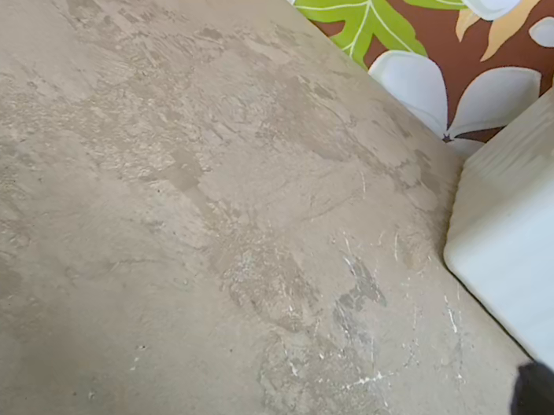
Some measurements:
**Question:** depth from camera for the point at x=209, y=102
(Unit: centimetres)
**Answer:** 36.1 centimeters.

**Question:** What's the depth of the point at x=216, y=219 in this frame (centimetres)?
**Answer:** 31.3 centimeters.

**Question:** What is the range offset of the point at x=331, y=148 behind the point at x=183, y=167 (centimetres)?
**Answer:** 10.9 centimeters.

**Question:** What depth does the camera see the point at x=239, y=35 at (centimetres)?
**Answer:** 42.8 centimeters.

